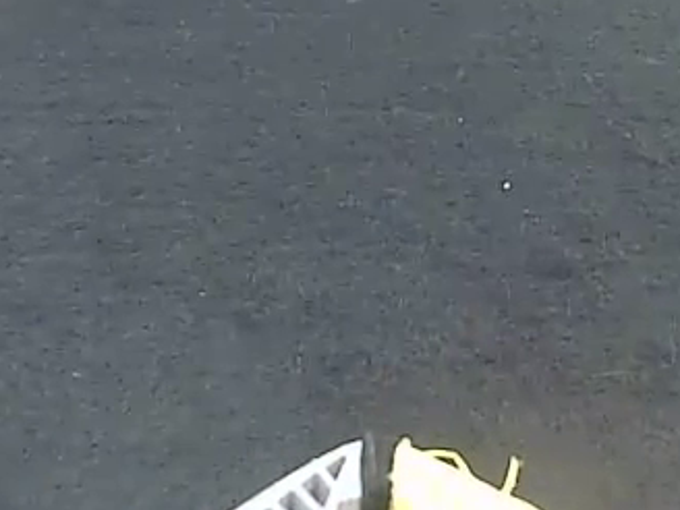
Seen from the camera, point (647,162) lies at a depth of 0.216 metres.
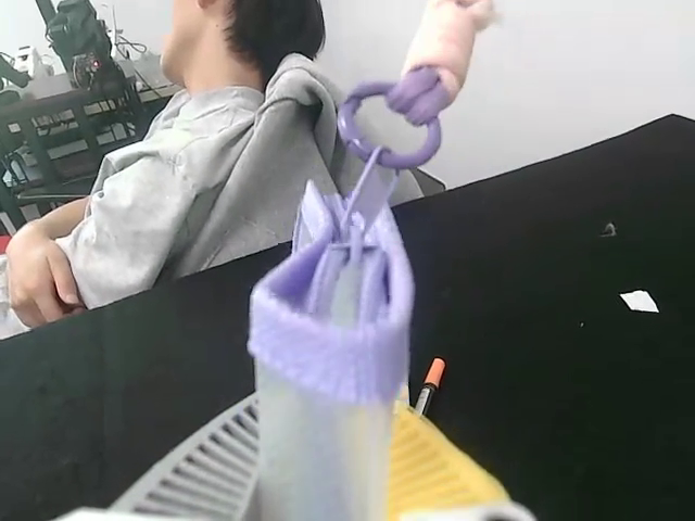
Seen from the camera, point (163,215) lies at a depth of 0.531 metres.
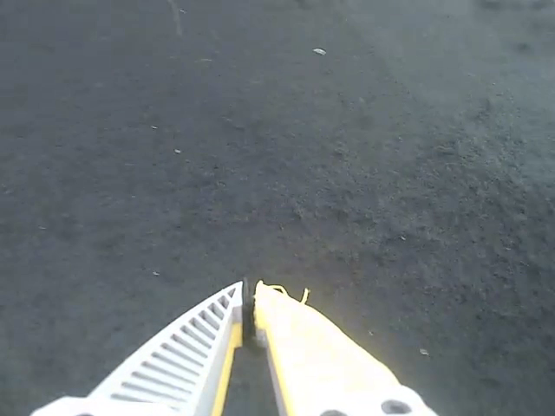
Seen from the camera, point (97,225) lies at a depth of 0.182 metres.
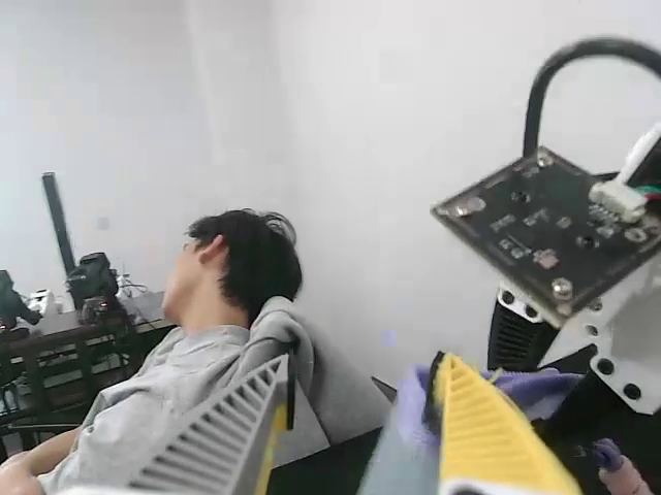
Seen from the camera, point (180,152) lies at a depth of 2.395 metres.
